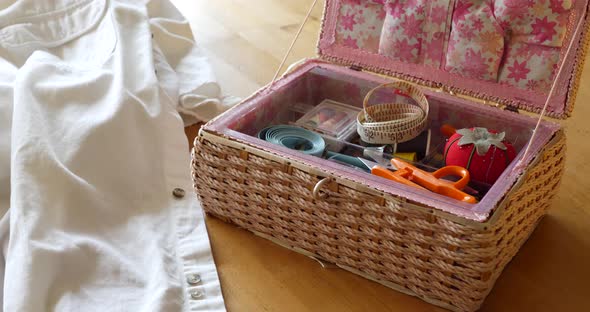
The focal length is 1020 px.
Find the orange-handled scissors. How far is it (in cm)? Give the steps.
Pixel: (426, 178)
Opposite edges: (362, 160), (476, 200)
Apparent size = √((476 − 362)² + (200 − 160)²) = 121 px
True size ≈ 10.6 cm
Depth = focal length × true size ÷ apparent size = 1020 × 10.6 ÷ 121 = 89.4 cm
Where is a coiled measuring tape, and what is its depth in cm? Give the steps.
Pixel: (393, 116)
Opposite edges: (358, 132), (427, 101)
Apparent size = √((427 − 358)² + (132 − 101)²) = 76 px
True size ≈ 7.3 cm
Depth = focal length × true size ÷ apparent size = 1020 × 7.3 ÷ 76 = 98.0 cm
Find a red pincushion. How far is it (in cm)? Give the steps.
Pixel: (479, 162)
Opposite edges: (445, 152), (508, 164)
Apparent size = √((508 − 445)² + (164 − 152)²) = 64 px
True size ≈ 5.8 cm
Depth = focal length × true size ÷ apparent size = 1020 × 5.8 ÷ 64 = 92.4 cm
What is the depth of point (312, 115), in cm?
104.4
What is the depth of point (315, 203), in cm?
90.6
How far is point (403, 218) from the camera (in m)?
0.864
